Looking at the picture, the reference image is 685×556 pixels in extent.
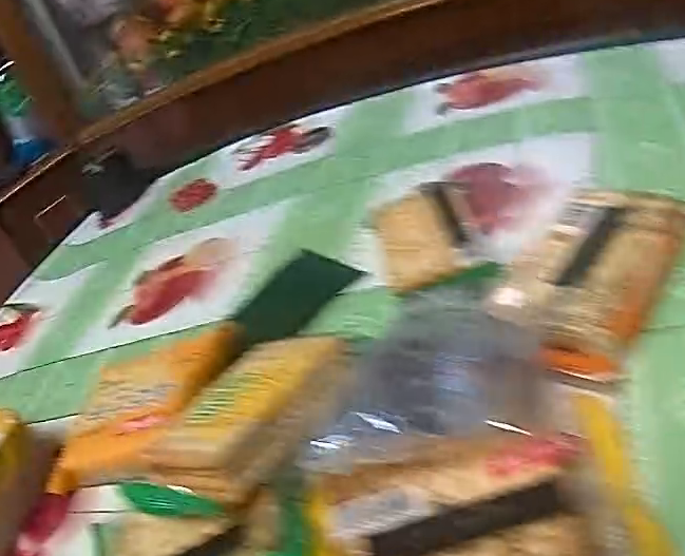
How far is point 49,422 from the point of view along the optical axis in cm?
35.4

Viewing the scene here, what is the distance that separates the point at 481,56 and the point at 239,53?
1.554ft

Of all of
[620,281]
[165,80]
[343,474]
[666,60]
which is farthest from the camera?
[165,80]

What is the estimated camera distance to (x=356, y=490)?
0.19 metres

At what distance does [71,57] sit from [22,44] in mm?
126

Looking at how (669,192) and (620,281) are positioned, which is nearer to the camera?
(620,281)

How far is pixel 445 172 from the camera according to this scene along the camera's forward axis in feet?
1.29

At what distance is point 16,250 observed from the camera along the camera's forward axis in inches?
56.29

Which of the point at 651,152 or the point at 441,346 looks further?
the point at 651,152

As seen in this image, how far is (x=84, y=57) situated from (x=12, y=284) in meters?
0.57

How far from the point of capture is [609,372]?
204mm

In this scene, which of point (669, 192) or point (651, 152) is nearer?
point (669, 192)

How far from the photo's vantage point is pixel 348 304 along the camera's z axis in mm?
313

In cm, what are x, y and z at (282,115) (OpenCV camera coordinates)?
(-12.6, -33.1, 129.1)

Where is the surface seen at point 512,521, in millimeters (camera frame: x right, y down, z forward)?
(44, 64, 159)

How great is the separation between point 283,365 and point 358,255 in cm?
12.1

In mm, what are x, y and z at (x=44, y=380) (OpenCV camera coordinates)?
(-202, 60, 403)

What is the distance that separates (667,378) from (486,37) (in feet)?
3.41

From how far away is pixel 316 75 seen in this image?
1226 mm

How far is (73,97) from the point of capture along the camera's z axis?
142.0 centimetres

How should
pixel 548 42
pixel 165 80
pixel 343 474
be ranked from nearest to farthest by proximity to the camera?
pixel 343 474
pixel 548 42
pixel 165 80

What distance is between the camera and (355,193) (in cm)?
42.0

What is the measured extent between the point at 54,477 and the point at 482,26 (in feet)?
3.46
